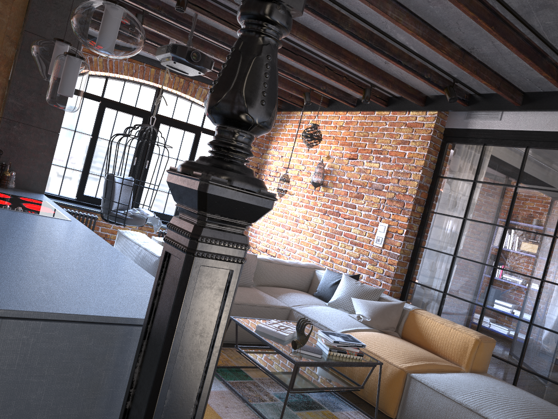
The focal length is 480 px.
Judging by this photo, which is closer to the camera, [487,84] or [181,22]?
[487,84]

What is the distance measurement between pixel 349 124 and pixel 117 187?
2.83m

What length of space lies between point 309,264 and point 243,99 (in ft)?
15.0

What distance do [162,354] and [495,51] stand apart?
11.2 feet

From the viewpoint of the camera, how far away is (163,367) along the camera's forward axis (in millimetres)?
1049

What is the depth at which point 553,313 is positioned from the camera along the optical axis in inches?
154

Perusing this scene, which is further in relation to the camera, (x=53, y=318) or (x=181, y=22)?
(x=181, y=22)

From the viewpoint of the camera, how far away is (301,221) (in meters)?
6.32

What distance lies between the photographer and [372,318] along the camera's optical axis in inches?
166

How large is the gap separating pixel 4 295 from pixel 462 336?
3.53 metres

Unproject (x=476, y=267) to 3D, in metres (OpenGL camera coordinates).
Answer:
(1.84, -0.51, -4.51)

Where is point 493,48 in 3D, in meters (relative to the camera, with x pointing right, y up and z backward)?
(1.56, 1.19, -3.50)

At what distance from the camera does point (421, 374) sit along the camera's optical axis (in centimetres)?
336

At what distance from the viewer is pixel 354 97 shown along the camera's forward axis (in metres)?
5.83

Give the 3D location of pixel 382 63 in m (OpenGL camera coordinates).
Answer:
(0.95, 1.36, -4.43)

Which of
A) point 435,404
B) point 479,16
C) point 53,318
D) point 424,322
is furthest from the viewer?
point 424,322

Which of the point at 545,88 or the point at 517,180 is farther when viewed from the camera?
the point at 517,180

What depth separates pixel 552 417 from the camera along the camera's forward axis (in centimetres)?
307

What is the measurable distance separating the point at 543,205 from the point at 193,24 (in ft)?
11.1

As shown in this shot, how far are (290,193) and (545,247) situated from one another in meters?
3.34

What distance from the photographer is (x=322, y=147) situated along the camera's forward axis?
6.27 m

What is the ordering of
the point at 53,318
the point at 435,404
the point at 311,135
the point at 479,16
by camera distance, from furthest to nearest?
the point at 311,135, the point at 435,404, the point at 479,16, the point at 53,318

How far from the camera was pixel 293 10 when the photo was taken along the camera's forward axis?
3.63 feet
